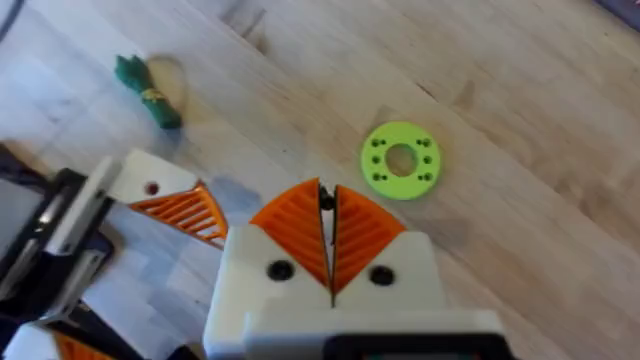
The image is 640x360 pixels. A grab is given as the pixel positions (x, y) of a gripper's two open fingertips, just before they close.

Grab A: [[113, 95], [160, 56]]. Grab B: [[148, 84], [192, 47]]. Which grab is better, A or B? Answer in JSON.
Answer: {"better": "A", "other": "finger_hits_object"}

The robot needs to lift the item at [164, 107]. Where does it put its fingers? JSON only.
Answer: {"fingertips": [[136, 105], [167, 84]]}

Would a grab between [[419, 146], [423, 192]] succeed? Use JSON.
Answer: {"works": false, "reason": "finger_hits_object"}

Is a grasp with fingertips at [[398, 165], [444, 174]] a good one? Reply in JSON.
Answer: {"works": true}

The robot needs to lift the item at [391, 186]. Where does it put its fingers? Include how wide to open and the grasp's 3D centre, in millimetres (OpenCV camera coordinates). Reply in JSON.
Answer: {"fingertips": [[381, 202], [440, 151]], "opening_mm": 90, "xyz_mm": [100, 2, 420]}

